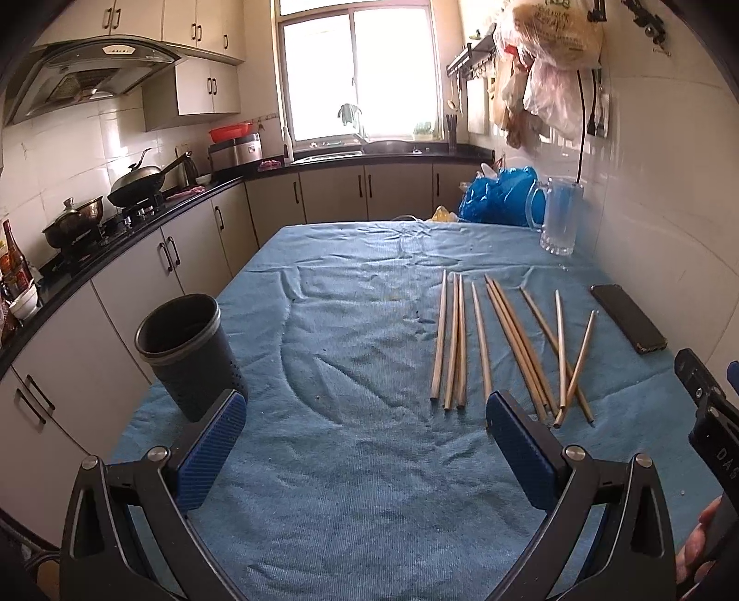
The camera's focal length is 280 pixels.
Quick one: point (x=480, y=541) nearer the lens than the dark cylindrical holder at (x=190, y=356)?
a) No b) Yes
b)
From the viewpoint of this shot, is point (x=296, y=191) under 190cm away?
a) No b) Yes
b)
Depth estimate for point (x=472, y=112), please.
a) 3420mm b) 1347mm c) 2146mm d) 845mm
b)
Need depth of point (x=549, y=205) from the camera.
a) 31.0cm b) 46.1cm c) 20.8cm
b)
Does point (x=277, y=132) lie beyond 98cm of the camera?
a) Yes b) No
a)
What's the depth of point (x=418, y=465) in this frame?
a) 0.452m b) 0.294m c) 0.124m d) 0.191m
d)
